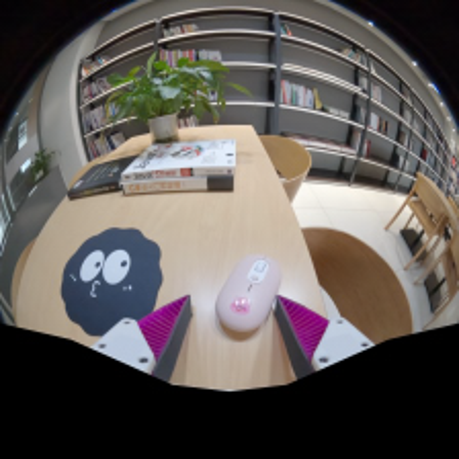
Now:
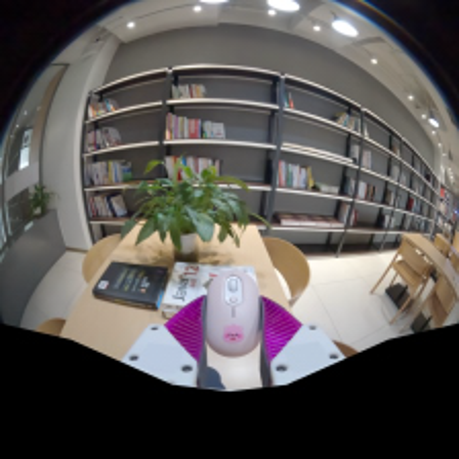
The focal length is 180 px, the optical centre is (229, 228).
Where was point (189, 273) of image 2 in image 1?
[160, 150]
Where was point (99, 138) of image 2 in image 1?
[94, 88]
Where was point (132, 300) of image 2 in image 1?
[97, 186]
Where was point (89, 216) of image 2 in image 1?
[90, 157]
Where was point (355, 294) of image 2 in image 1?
[369, 225]
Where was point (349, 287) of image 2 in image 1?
[362, 217]
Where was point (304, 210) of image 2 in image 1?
[313, 132]
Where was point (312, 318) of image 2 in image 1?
hidden
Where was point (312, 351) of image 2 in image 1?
on the gripper
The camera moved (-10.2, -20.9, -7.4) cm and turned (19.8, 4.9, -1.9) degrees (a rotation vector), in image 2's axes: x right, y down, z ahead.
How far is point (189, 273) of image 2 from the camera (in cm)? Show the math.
Same point in image 1: (160, 150)
Lens distortion: too large to triangulate
Depth by eye ≈ 54.6 cm
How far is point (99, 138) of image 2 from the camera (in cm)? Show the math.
Same point in image 1: (94, 88)
Lens distortion: too large to triangulate
Depth by eye ≈ 144.7 cm
